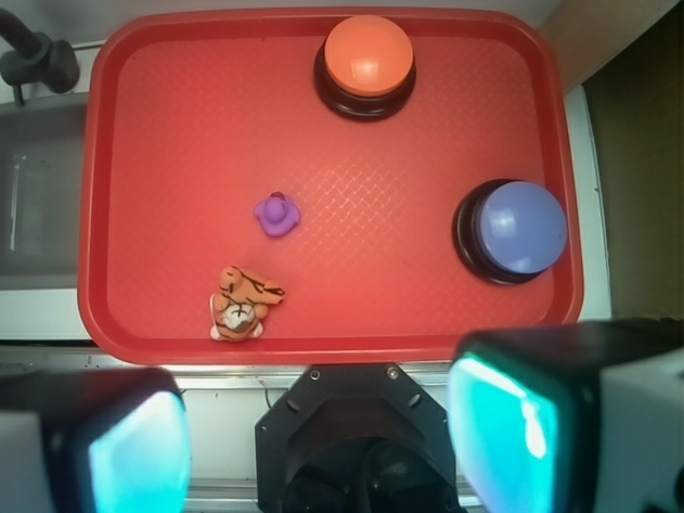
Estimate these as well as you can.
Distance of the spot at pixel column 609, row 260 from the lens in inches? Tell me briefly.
Close to 12.4 inches.
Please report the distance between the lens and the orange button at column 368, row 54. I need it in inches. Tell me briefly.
That's 10.8 inches.
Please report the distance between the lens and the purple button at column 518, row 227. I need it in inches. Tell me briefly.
Looks like 10.6 inches.
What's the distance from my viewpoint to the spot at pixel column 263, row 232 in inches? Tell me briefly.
I'd estimate 11.5 inches.
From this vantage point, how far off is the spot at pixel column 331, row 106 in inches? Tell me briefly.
11.9 inches.
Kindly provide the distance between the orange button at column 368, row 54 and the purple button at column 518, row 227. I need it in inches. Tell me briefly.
It comes to 6.9 inches.
